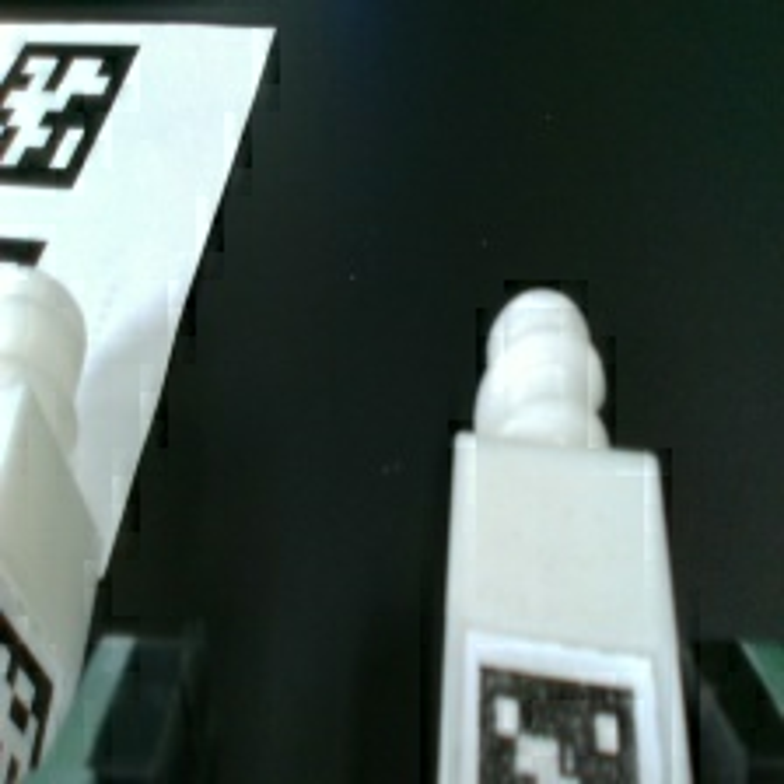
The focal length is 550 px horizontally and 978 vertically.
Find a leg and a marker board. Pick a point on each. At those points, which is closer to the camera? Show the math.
Leg: at (561, 526), depth ≈ 8.5 cm
Marker board: at (134, 194), depth ≈ 17.5 cm
Comparison: 8.5 < 17.5
Closer: leg
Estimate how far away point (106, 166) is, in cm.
18.1
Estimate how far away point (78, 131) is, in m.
0.191
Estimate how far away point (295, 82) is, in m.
0.194
